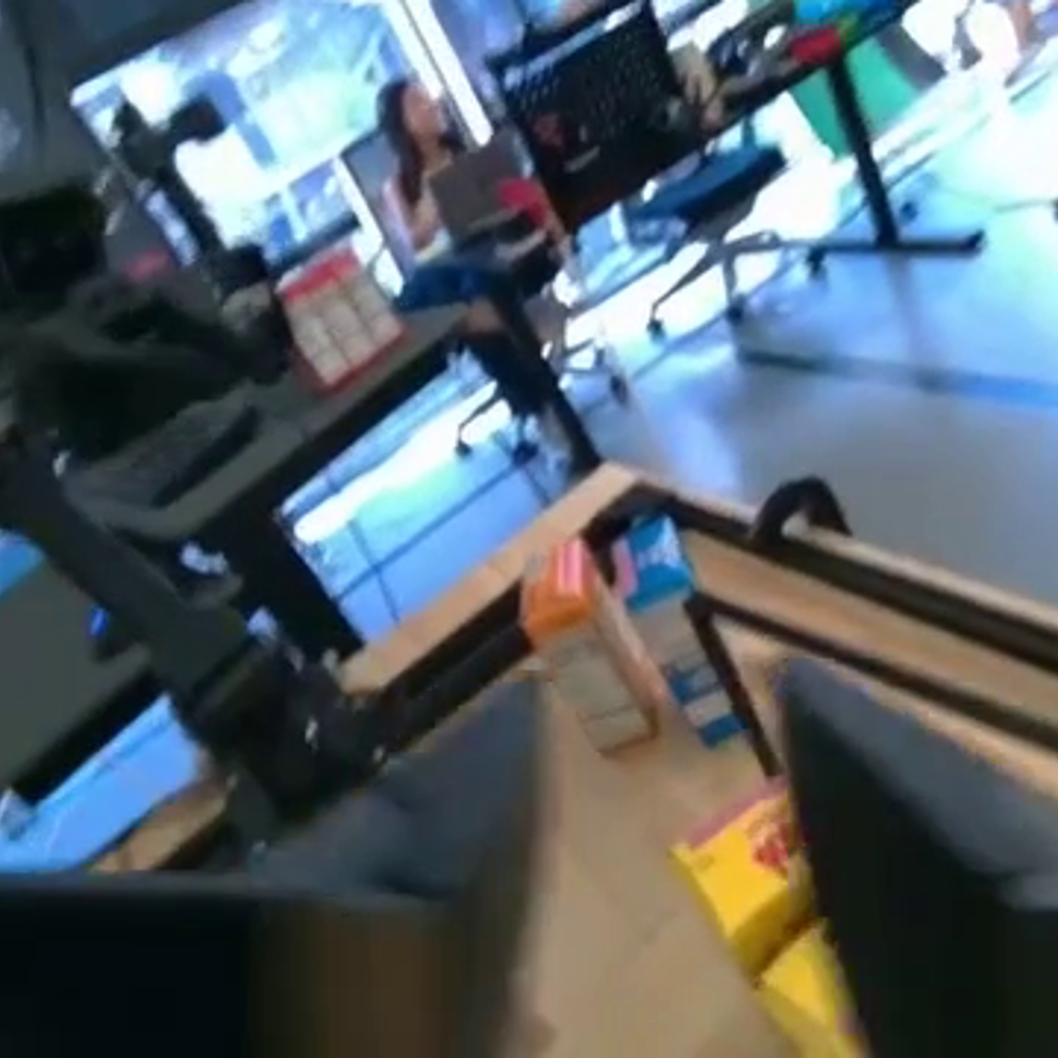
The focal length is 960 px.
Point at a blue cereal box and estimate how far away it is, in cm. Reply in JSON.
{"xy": [653, 562], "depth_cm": 56.3}
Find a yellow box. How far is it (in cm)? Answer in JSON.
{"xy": [745, 865], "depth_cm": 31.0}
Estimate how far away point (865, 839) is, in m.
0.08
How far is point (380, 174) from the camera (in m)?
3.51
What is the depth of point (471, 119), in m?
3.46
